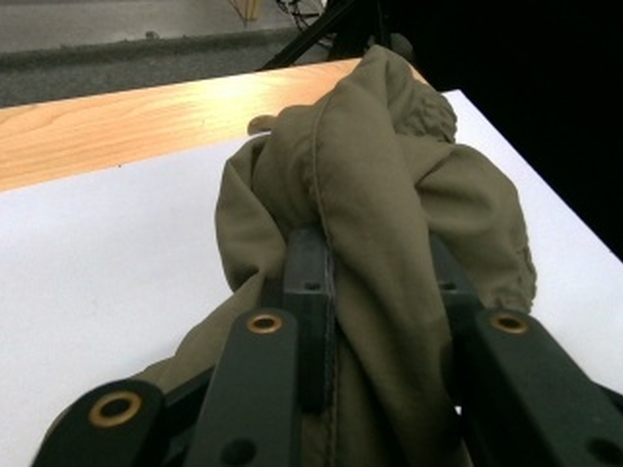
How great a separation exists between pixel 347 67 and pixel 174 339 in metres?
0.38

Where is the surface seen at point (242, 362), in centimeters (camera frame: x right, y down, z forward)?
(-1.0, 1.9, 6.2)

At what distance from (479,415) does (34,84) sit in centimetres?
133.0

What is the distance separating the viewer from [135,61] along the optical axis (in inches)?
49.04

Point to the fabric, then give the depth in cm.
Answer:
(370, 205), 8.4 cm

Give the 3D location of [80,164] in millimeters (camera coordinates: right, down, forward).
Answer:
(-175, -53, 322)

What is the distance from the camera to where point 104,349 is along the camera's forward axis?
238mm

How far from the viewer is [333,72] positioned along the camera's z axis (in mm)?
484

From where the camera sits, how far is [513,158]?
463 mm

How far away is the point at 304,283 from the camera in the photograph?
0.262 ft

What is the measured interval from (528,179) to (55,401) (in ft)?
1.50

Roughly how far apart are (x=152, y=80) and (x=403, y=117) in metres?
1.27

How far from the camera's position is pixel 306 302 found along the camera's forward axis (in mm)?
77

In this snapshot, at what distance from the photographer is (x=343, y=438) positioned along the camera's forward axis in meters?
0.08

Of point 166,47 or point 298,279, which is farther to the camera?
point 166,47

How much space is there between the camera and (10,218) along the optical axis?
26.2 centimetres

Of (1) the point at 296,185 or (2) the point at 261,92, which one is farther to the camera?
(2) the point at 261,92

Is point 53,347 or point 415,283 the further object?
point 53,347
